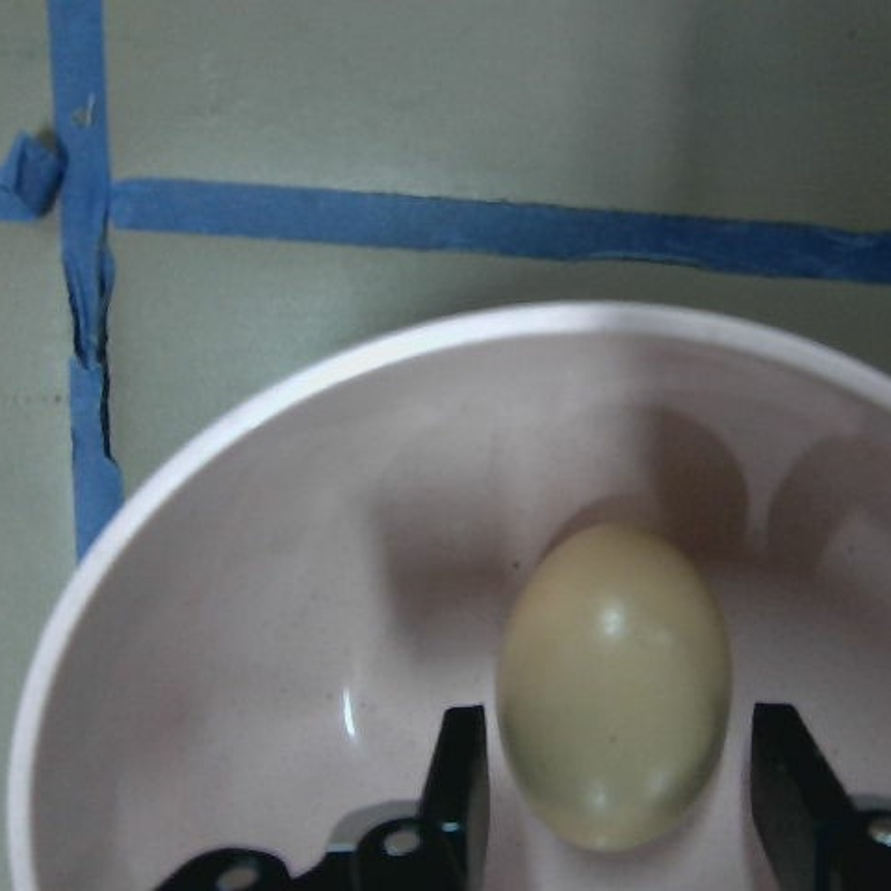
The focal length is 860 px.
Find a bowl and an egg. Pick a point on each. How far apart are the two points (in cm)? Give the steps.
Bowl: at (262, 639), depth: about 15.3 cm
Egg: at (613, 672), depth: about 14.2 cm
Offset across the image: about 6.2 cm
Depth offset = 15.3 - 14.2 = 1.1 cm
Distance = sqrt(offset across the image^2 + depth offset^2) = sqrt(6.2^2 + 1.1^2) = 6.3 cm
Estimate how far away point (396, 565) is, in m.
0.165
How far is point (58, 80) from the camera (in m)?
0.155
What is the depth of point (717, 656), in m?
0.148
